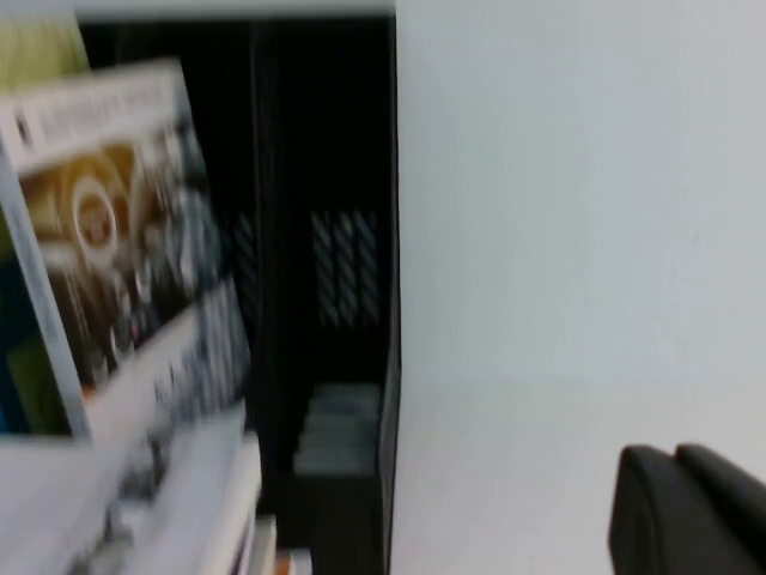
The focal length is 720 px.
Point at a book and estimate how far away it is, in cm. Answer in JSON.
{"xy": [104, 197], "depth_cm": 39.4}
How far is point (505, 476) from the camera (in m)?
0.509
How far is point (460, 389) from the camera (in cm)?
61.7
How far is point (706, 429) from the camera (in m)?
0.552
